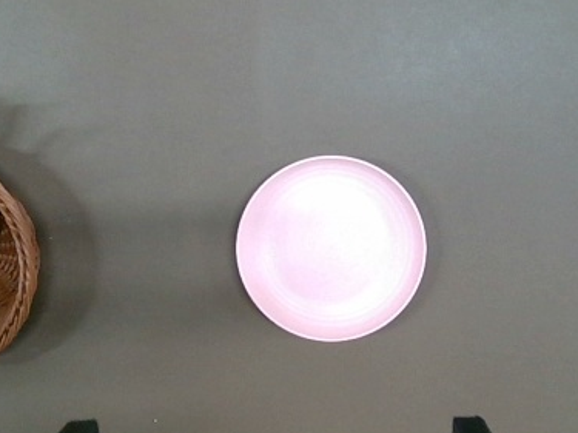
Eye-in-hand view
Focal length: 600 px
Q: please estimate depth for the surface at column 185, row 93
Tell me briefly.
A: Looks like 625 millimeters.
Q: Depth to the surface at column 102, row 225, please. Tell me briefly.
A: Depth: 656 millimeters.
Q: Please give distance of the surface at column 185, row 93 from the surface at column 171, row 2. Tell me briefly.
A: Somewhere around 92 millimeters.
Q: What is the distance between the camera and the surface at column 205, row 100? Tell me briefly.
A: Roughly 625 millimeters from the viewpoint.
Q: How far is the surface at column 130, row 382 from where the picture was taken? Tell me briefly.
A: About 683 millimeters.
